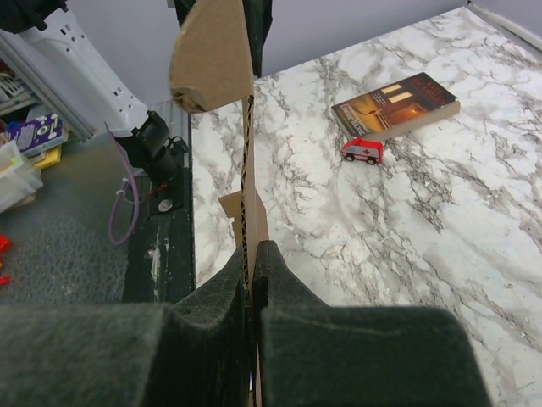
Which of the dark book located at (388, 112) or the red toy ambulance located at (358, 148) would throw a shadow covering less area if both stood equally far from a single light?
the red toy ambulance
If you ran np.flipud on the photo, which side would the dark book appear on, right or left?
right
If held right in front of the wrist camera, which would block more of the view, the red toy ambulance or the dark book?
the dark book
